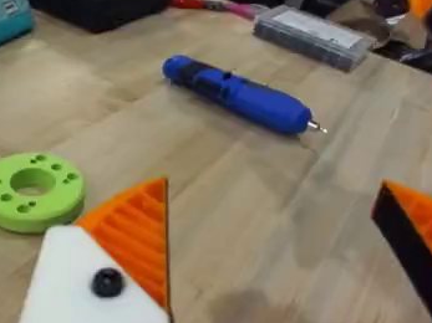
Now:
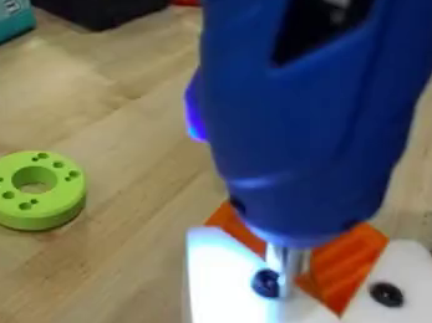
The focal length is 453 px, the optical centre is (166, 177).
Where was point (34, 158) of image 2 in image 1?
[32, 160]
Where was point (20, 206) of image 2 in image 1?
[18, 209]
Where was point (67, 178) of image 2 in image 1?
[66, 180]
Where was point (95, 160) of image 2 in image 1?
[93, 163]
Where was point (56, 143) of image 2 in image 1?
[55, 145]
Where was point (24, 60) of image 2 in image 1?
[22, 62]
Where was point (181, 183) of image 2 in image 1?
[179, 185]
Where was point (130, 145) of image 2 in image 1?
[128, 148]
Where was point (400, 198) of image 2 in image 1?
hidden
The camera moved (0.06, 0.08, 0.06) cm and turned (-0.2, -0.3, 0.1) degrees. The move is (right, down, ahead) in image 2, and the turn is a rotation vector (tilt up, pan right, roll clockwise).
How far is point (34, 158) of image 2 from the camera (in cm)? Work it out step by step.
Match in image 1: (32, 160)
Lens distortion: small
Corrected for the turn = (32, 160) rotated by (0.2, 0.3, -0.1) degrees = (35, 159)
Shift in x = 35 - 34 = 1 px, too small to triangulate
Depth by eye ≈ 41.3 cm
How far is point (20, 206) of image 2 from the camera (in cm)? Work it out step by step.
Match in image 1: (18, 209)
Lens distortion: small
Corrected for the turn = (18, 209) rotated by (0.2, 0.3, -0.1) degrees = (21, 208)
Shift in y = 208 - 206 = 2 px, too small to triangulate
Depth by eye ≈ 36.5 cm
